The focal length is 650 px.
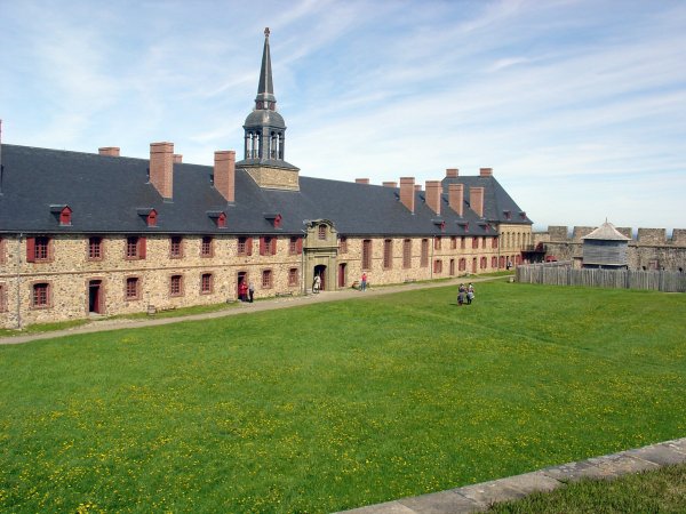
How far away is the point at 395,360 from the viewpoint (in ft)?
85.8

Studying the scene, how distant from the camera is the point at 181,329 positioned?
32406mm

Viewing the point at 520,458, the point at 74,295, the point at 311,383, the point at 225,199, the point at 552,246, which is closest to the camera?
the point at 520,458

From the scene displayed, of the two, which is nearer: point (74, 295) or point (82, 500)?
point (82, 500)

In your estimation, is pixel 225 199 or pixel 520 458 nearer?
pixel 520 458

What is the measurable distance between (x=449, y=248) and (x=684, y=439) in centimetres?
5246

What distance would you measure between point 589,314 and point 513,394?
1959 centimetres

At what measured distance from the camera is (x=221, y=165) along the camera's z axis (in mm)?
46500

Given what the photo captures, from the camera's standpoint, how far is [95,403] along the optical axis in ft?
63.8

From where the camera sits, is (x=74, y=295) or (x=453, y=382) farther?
(x=74, y=295)

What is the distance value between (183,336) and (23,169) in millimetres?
14729

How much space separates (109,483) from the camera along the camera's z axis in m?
13.9

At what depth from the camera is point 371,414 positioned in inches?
744

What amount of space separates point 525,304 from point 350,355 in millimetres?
19270

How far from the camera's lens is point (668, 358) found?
1103 inches

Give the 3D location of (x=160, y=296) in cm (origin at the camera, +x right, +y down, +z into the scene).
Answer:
(-1122, 243, 3978)

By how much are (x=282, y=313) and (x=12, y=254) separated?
1442cm

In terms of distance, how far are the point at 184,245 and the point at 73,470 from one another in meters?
27.3

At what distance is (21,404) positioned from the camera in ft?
62.8

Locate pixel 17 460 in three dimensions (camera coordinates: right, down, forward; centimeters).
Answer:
(-755, 473, 1500)

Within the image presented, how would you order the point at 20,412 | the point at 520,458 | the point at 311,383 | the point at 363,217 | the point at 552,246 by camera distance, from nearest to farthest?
the point at 520,458 → the point at 20,412 → the point at 311,383 → the point at 363,217 → the point at 552,246

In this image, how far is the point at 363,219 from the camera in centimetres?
5700

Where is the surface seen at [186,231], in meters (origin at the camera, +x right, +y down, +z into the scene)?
(-9.83, -1.62, 40.72)
